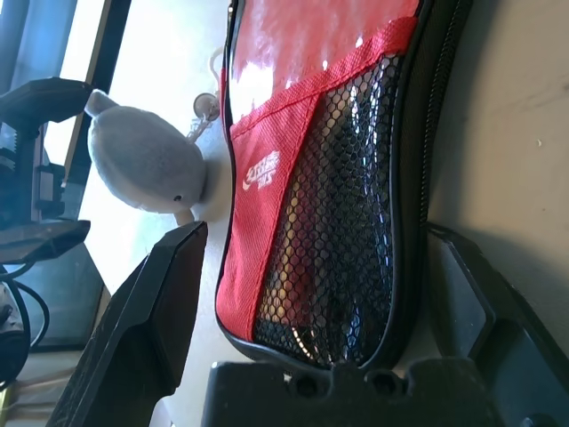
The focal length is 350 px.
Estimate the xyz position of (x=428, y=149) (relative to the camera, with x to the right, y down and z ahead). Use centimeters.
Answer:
(5.0, -2.1, 11.7)

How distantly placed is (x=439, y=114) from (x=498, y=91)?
19mm

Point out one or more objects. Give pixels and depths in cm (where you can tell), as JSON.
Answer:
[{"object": "white fluffy ball", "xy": [147, 164], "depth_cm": 23.6}, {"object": "black mesh panel", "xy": [341, 196]}]

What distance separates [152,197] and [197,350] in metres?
0.11

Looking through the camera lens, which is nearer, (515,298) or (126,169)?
(515,298)

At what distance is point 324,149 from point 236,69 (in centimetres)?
12.0

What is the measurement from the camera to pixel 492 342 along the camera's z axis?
0.253 ft

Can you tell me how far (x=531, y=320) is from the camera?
0.242ft

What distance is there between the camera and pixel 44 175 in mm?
221

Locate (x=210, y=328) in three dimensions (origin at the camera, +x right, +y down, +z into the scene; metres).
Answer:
(-0.045, 0.075, 0.228)

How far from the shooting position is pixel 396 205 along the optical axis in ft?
0.36

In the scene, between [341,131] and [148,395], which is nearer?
[148,395]

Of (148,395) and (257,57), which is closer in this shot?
(148,395)

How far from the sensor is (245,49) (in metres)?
0.22

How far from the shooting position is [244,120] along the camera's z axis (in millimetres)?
200

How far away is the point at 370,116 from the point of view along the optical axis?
0.12 m

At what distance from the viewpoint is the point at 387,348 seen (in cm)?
10.9

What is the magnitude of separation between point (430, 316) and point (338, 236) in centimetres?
4.0
